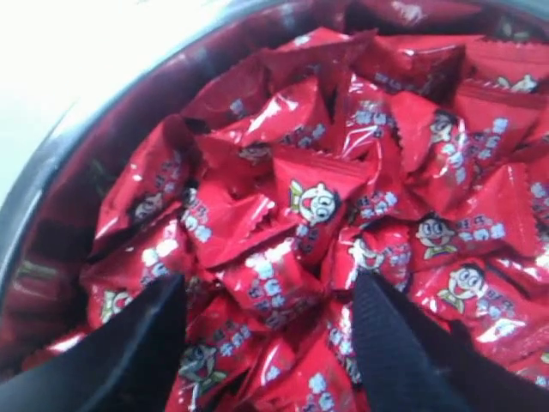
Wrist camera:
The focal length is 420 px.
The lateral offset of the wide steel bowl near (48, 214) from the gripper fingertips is 0.06m left.
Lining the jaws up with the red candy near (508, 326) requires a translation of 0.07m right and 0.01m down.
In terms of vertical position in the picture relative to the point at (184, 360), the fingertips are further up.
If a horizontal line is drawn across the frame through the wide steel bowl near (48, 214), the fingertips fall below it.
